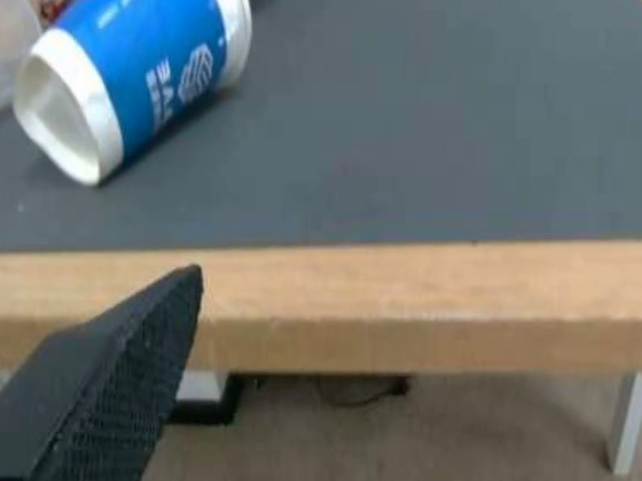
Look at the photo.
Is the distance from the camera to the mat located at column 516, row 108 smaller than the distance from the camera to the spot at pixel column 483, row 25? yes
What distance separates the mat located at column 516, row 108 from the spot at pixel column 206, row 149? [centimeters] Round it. 17cm
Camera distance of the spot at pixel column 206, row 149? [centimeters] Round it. 31cm
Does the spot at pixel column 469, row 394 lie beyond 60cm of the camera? yes
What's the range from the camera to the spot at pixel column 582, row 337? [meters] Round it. 0.18m
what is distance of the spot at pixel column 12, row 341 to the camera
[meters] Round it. 0.23m
